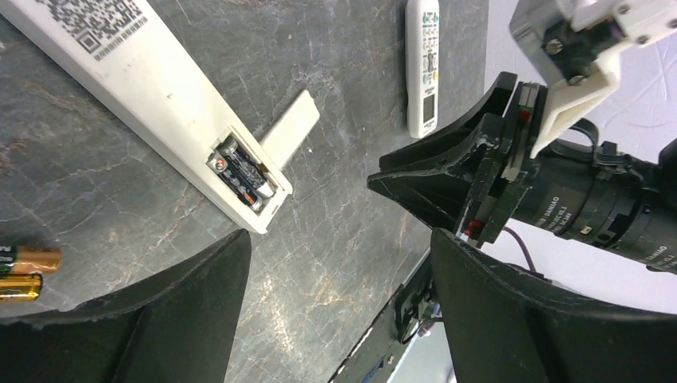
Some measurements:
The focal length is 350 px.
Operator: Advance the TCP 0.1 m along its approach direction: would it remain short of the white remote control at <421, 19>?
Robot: Yes.
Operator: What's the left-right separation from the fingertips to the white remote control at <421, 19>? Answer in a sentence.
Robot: In the left-right direction, the white remote control at <421, 19> is displaced from the claw by 75 mm to the right.
